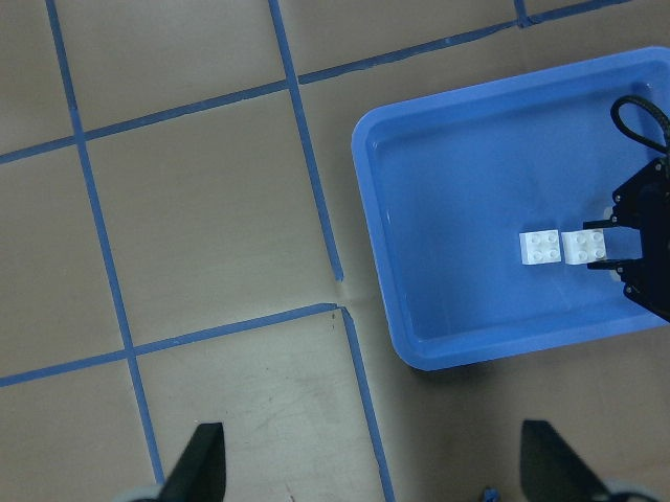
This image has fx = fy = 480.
### Check the distance from my fingertips to the block at pixel (540, 248). [centimeters] Round it.
38 cm

